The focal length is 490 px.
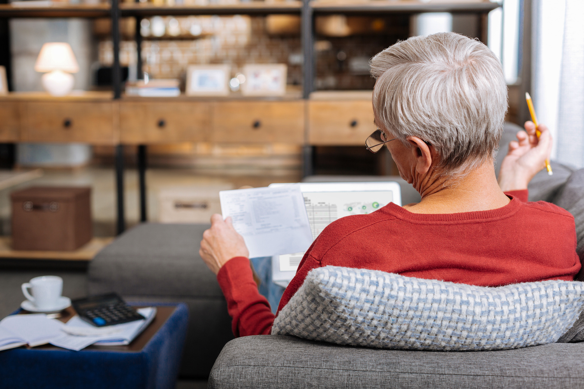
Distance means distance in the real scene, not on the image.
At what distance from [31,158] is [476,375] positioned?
687cm

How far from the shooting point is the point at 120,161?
2.70 meters

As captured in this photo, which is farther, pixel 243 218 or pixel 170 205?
pixel 170 205

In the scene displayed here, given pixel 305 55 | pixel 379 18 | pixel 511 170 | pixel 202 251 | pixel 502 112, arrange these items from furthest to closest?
pixel 379 18 > pixel 305 55 > pixel 511 170 > pixel 202 251 > pixel 502 112

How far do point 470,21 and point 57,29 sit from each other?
497cm

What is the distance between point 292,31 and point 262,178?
2.24 metres

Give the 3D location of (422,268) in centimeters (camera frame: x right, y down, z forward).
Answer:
(17, 10, 65)

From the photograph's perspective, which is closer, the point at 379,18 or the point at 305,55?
the point at 305,55

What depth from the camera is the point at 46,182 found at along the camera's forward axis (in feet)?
17.9

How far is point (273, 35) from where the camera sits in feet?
22.8

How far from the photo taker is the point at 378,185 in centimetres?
120

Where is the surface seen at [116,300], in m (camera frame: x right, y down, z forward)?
(-0.49, 0.30, 1.36)

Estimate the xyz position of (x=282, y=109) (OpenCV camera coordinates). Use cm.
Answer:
(-5, -44, 255)

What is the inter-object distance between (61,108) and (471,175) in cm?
246

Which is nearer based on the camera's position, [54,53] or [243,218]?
[243,218]

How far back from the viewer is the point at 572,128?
1.69 meters

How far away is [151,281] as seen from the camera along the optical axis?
5.54 ft

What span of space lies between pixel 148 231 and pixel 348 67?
211 inches

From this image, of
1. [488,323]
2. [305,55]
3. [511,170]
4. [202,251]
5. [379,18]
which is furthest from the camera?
[379,18]

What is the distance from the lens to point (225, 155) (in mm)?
7004

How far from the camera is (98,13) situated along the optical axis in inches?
105

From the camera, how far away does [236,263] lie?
2.93 feet

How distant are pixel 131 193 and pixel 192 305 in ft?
11.3
